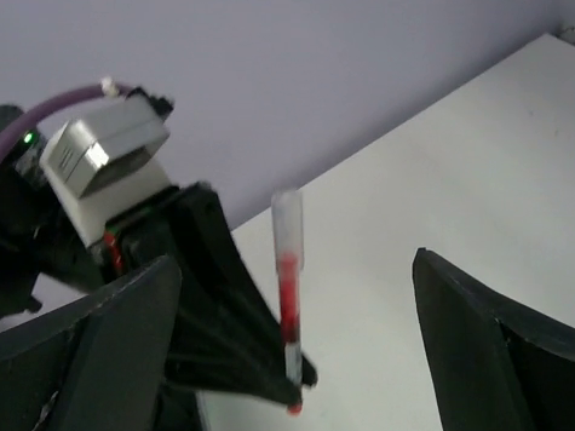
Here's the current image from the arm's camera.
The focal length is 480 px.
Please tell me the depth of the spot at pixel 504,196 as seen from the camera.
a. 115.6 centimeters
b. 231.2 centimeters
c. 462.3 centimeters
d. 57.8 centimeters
d
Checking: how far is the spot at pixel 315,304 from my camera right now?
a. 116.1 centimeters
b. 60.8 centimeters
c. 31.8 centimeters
b
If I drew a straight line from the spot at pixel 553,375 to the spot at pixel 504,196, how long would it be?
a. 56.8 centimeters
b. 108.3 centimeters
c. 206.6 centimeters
a
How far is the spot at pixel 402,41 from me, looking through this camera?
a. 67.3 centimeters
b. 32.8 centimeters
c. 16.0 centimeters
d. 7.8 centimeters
a
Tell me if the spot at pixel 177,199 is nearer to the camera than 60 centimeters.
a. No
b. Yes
b
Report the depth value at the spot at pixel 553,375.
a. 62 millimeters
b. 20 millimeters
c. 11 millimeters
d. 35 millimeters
a
